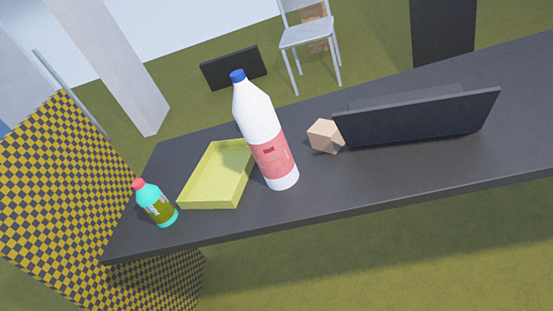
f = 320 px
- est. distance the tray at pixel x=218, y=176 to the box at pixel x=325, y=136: 335 mm
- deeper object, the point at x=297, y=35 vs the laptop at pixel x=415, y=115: The point at x=297, y=35
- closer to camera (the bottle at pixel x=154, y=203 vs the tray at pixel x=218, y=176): The bottle
